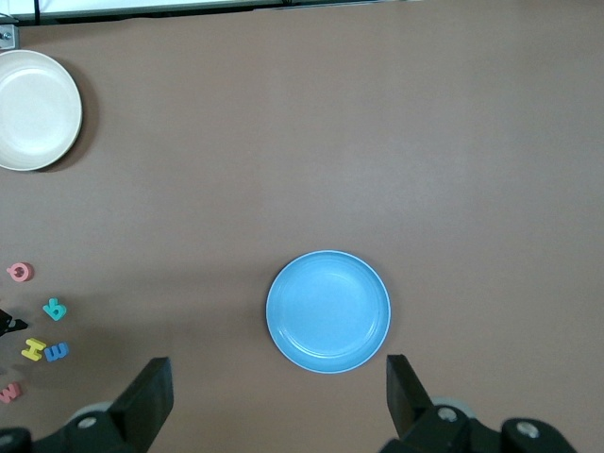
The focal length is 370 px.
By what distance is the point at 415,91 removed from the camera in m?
0.588

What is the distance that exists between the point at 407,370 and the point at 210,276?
517mm

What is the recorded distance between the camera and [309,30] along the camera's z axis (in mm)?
594

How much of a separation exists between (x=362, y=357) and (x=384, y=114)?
392mm

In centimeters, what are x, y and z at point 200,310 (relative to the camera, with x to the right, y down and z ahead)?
(-17.4, 14.0, 61.3)

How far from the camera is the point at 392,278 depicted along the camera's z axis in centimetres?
59.6

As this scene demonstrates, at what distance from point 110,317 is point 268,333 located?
0.273 meters

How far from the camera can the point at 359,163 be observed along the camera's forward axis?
59.5 cm

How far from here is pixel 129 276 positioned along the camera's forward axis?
61.8cm

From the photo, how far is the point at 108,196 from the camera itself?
2.024 feet

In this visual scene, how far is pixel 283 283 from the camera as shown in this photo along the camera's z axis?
0.594m

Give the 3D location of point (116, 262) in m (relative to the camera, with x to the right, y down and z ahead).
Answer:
(-0.319, 0.059, 0.619)

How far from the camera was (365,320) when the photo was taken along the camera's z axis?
1.939ft

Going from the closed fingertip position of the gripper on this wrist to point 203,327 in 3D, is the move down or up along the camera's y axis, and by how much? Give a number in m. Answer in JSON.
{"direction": "down", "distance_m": 0.109}

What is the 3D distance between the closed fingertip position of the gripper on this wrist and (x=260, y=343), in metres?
0.469

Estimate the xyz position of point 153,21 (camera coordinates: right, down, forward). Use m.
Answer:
(-0.253, -0.347, 0.606)

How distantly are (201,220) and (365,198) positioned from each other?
0.900ft

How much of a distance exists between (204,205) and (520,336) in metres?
0.560

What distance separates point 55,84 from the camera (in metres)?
0.612

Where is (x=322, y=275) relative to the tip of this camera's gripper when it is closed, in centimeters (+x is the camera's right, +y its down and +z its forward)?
(4.0, 1.7, 43.1)

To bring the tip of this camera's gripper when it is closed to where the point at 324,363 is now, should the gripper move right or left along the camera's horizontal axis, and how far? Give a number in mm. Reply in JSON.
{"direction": "right", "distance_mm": 43}

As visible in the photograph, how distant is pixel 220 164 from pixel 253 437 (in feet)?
1.520
